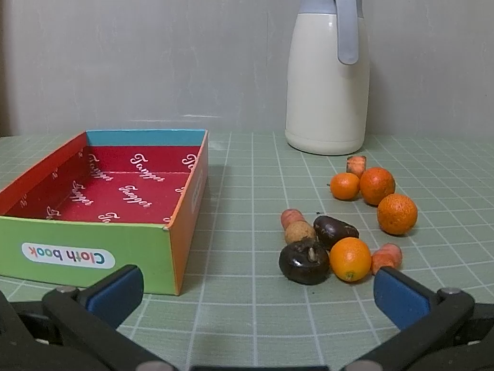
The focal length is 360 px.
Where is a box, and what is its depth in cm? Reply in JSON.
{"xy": [111, 200], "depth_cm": 36.8}
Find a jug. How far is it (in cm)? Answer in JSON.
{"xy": [328, 62], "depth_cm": 46.8}
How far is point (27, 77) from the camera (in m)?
0.62
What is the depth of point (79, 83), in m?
0.63
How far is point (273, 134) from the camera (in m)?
0.64
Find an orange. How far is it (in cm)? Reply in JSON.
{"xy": [349, 253], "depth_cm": 25.0}
